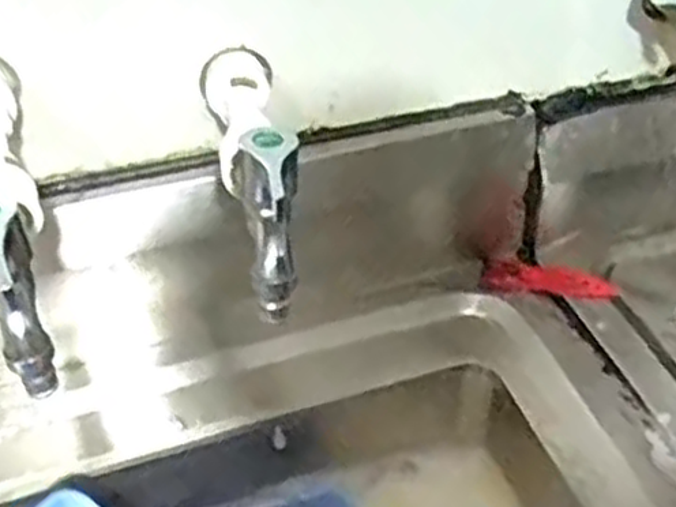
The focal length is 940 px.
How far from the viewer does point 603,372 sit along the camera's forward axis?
0.665 meters

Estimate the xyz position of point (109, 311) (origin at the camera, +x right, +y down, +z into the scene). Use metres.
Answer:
(-0.163, 0.041, 0.676)

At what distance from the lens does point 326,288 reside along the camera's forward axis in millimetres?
695

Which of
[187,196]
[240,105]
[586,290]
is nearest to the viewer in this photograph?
[240,105]

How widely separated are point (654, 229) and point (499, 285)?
0.142m

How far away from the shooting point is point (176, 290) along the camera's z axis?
0.679m

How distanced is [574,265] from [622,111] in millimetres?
125

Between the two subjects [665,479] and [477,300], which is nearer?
[665,479]

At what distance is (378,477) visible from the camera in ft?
2.352

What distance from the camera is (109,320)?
679mm

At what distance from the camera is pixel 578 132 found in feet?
2.340

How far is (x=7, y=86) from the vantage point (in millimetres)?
570

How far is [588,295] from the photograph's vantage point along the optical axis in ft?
2.350

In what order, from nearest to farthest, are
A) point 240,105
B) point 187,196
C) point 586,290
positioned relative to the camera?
point 240,105, point 187,196, point 586,290

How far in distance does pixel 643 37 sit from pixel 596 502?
35.1 centimetres

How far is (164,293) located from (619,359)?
332 millimetres

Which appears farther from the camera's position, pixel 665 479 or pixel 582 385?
pixel 582 385

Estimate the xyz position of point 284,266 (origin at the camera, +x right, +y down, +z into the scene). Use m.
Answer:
(-0.027, 0.007, 0.473)

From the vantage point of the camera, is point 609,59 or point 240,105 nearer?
point 240,105

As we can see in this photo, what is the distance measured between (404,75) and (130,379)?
0.333 metres

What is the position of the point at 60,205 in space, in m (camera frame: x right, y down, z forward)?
(-0.185, -0.032, 0.632)

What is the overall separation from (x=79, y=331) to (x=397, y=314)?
0.229m

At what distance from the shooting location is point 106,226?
2.146 feet
